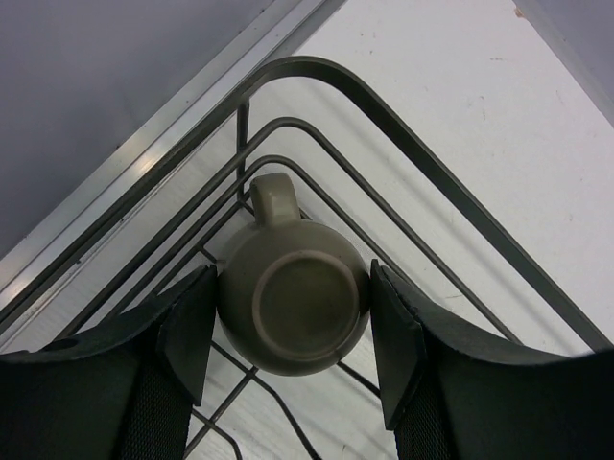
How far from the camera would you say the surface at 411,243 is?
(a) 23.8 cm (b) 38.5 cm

(a)

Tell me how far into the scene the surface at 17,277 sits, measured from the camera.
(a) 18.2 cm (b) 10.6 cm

(a)

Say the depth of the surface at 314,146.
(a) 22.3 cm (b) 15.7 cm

(a)

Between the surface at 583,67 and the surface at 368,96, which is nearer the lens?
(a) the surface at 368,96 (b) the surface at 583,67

(a)

